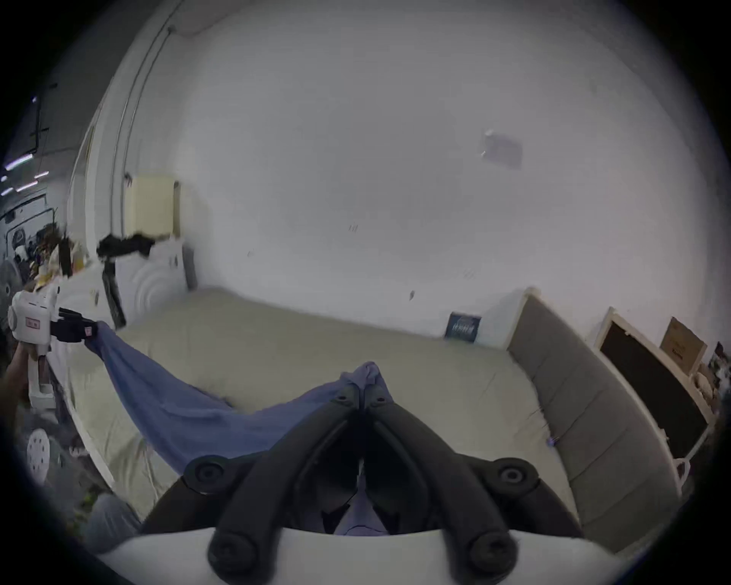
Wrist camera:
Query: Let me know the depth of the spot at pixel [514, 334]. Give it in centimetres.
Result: 94.4 centimetres
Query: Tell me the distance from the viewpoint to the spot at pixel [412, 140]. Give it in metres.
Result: 0.846 metres
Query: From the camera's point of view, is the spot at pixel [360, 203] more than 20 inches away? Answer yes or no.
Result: yes
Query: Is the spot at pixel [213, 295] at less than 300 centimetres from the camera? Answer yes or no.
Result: yes
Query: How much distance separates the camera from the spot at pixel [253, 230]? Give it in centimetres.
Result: 115.5 centimetres
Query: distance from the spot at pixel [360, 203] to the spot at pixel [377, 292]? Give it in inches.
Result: 18.1 inches
